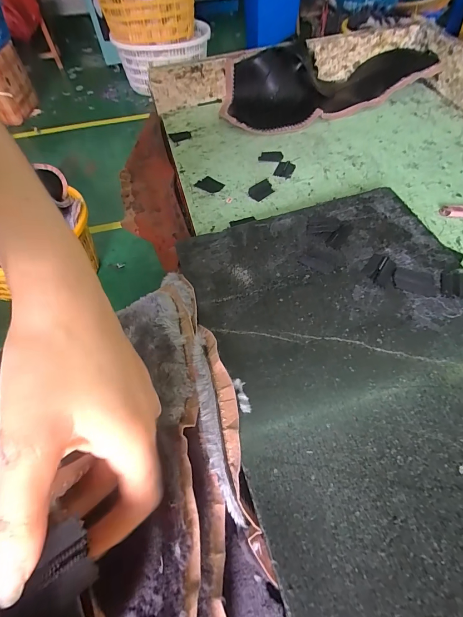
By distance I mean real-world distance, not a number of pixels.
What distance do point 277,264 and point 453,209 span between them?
270mm

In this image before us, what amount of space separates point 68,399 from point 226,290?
22.9 cm

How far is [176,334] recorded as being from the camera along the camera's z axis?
293 millimetres

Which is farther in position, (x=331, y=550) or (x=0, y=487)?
(x=331, y=550)

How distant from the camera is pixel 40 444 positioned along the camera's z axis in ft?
0.40

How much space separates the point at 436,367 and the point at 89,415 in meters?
0.29

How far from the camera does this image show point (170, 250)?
431 mm

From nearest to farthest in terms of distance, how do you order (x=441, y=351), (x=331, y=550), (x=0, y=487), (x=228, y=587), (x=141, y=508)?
(x=0, y=487) → (x=141, y=508) → (x=331, y=550) → (x=228, y=587) → (x=441, y=351)

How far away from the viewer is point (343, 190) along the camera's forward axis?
0.46m

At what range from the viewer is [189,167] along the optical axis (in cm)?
50.1

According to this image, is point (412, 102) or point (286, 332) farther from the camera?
point (412, 102)

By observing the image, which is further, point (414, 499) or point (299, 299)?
point (299, 299)

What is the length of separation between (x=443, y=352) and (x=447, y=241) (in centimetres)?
18.4

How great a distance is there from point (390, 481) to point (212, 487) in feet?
0.47

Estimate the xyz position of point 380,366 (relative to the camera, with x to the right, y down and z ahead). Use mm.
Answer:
(139, 54, 288)

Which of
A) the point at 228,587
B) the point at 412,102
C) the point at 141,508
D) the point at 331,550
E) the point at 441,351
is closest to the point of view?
the point at 141,508

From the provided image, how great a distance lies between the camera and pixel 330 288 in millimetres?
335

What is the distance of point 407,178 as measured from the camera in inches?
18.45

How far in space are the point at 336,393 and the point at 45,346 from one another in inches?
9.23

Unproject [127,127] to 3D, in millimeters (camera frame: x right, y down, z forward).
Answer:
(-690, -1201, 2041)

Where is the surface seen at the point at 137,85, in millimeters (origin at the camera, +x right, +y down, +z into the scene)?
(-676, -1610, 2224)

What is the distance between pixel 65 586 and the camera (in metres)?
0.13

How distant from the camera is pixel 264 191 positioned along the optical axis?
0.46 metres
